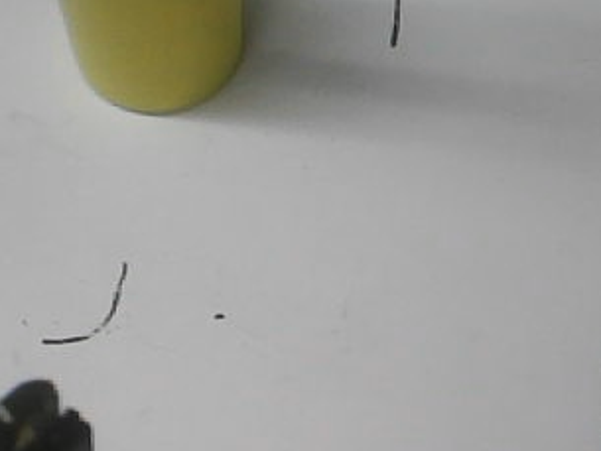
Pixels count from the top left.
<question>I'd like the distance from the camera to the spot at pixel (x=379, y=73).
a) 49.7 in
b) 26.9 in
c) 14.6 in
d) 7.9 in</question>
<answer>c</answer>
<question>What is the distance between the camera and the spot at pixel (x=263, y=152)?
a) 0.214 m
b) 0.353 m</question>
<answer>b</answer>
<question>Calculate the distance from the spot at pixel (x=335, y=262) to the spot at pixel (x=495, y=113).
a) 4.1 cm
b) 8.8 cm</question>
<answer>b</answer>
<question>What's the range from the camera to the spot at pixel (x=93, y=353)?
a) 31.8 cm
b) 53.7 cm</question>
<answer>a</answer>
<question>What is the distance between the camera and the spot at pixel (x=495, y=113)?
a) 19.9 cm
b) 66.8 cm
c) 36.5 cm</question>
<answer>c</answer>
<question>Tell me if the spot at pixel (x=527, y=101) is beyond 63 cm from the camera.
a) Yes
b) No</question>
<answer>b</answer>
